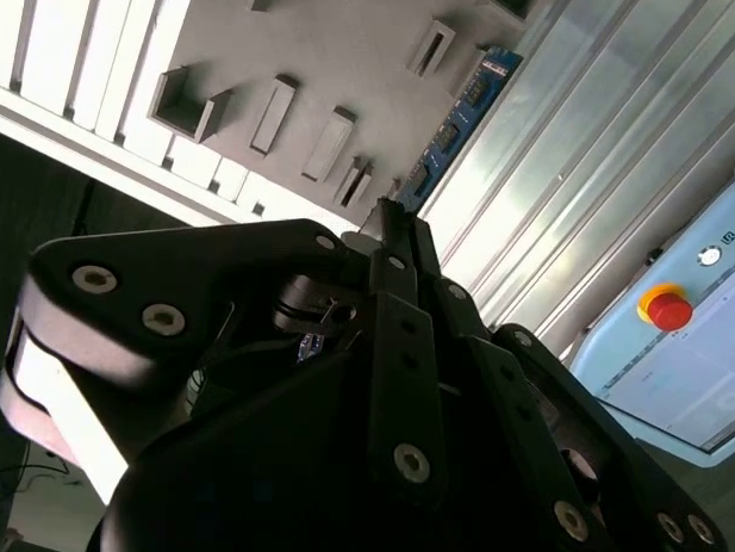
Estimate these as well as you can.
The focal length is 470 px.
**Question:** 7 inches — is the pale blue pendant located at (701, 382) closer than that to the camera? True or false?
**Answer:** false

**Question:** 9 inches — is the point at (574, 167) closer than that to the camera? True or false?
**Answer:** false

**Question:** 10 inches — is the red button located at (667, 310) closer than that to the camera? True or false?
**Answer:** false

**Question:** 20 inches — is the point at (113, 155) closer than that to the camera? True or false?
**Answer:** true

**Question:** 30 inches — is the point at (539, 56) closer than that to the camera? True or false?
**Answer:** true

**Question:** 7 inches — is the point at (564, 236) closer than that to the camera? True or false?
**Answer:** false

